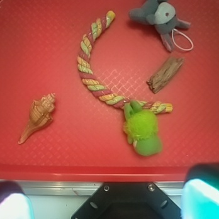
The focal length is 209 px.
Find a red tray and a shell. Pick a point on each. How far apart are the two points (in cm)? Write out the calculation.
Red tray: pixel (1, 157), depth ~ 28.2 cm
Shell: pixel (39, 115), depth ~ 26.6 cm
Difference across the image ~ 8.2 cm
Depth difference = 28.2 - 26.6 = 1.6 cm
Total distance = sqrt(difference across the image**2 + depth difference**2) = sqrt(8.2**2 + 1.6**2) = 8.4 cm
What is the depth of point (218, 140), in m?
0.295
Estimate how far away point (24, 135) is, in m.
0.283
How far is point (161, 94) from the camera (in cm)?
30.1
